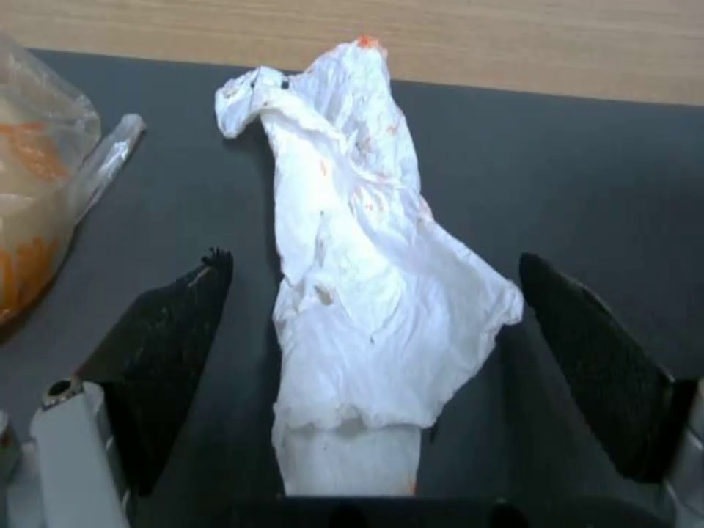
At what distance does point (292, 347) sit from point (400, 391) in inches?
1.15

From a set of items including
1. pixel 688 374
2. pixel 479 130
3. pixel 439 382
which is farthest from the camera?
pixel 479 130

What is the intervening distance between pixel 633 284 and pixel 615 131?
9.1cm

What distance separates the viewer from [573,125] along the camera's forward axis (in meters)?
0.20

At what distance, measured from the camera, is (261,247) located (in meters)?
0.13

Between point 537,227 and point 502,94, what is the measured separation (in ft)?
0.27

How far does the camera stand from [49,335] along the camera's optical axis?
10.5 centimetres

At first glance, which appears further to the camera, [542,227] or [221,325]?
[542,227]

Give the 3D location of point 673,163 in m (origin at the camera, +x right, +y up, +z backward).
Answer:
(0.170, 0.038, -0.187)

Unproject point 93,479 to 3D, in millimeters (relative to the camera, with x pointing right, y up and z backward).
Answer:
(-42, -27, -57)

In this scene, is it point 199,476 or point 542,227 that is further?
point 542,227

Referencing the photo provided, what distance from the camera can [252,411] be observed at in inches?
4.01

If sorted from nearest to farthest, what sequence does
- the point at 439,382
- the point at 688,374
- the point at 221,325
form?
the point at 688,374, the point at 439,382, the point at 221,325

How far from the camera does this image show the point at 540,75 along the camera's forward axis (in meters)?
0.23

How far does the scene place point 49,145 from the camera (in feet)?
0.34

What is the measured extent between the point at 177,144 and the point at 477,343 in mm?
135

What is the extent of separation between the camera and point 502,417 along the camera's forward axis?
0.11 meters

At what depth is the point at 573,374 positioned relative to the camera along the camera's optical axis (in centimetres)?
9.8

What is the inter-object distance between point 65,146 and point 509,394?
0.491 ft

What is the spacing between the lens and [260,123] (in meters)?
0.16

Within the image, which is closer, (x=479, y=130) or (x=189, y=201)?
(x=189, y=201)

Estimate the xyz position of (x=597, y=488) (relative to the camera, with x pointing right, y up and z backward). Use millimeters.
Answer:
(70, -49, -100)

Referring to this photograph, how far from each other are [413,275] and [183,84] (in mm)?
141
